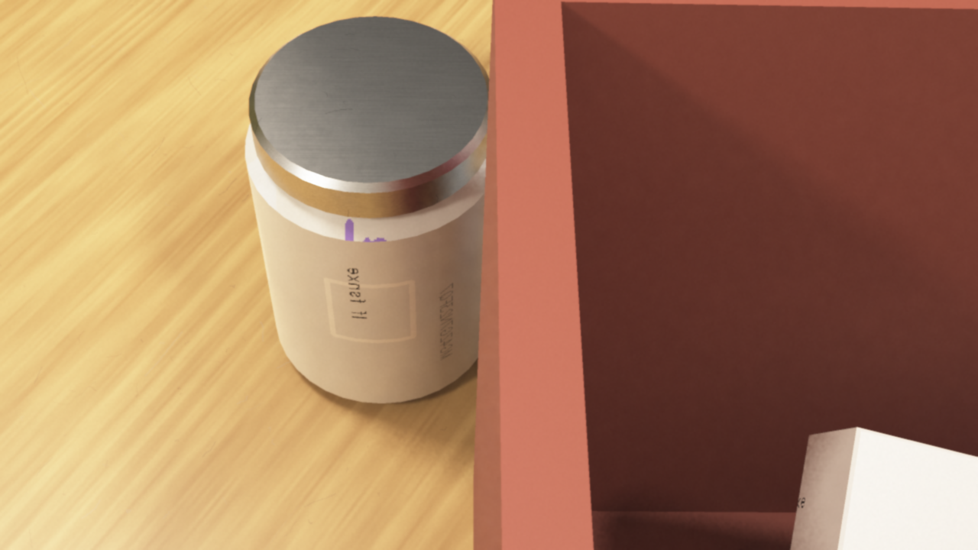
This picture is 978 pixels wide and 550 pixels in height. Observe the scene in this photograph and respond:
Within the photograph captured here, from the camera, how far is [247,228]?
0.492 meters

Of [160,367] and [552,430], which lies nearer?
[552,430]

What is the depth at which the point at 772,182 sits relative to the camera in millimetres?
290

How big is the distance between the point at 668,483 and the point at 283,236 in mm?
143

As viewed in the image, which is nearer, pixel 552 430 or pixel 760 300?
pixel 552 430

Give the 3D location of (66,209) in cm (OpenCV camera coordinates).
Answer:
(-16.3, -2.5, 49.5)

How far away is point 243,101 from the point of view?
0.533m

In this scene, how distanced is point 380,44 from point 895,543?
0.675ft

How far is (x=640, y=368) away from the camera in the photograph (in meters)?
0.352

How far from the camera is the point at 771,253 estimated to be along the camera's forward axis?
1.021ft

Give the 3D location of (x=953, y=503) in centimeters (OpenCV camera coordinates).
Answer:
(10.7, 5.3, 29.6)

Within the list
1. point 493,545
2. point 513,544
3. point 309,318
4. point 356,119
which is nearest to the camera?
point 513,544

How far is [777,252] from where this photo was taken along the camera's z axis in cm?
31.1

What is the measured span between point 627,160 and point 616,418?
0.369ft

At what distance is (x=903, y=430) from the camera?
1.248ft

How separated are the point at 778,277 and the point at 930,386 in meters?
0.073

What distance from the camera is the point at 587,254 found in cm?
31.1
